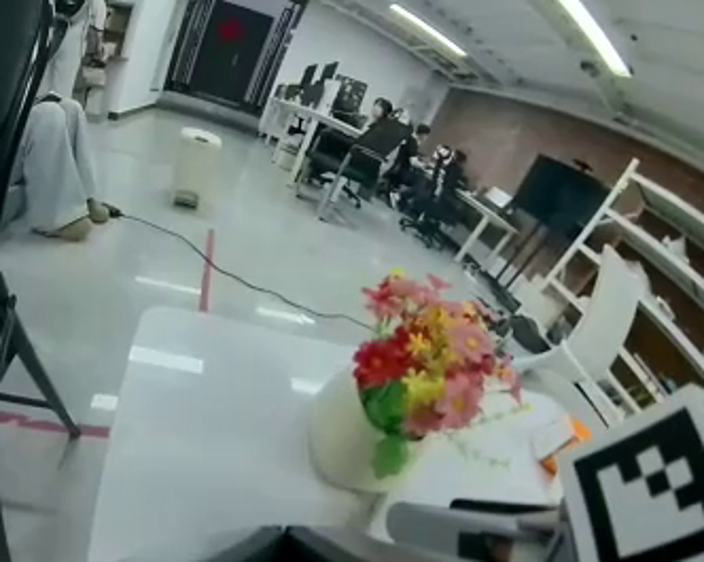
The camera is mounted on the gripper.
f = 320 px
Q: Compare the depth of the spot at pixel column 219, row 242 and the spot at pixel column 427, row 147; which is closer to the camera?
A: The spot at pixel column 219, row 242.
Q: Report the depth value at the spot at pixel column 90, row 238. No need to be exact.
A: 1038mm.
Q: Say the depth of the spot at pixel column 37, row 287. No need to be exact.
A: 711mm.
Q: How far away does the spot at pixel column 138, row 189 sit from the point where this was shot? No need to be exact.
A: 1610mm.
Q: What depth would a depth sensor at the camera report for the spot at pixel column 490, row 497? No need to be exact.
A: 353mm.
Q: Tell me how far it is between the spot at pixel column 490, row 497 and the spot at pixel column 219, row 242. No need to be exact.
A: 1488mm.
